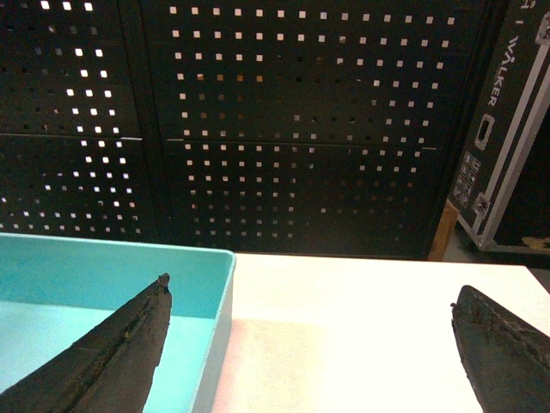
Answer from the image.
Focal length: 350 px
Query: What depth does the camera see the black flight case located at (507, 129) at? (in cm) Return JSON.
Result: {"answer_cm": 128.5}
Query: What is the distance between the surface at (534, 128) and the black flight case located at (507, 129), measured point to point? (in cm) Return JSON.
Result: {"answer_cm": 9.0}
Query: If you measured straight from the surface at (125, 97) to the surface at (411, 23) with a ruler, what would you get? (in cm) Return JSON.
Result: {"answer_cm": 54.9}
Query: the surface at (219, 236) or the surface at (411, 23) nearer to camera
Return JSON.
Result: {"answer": "surface at (411, 23)"}
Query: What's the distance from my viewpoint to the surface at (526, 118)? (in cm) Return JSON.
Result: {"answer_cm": 121.5}
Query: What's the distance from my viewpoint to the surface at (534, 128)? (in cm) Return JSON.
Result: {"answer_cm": 121.0}
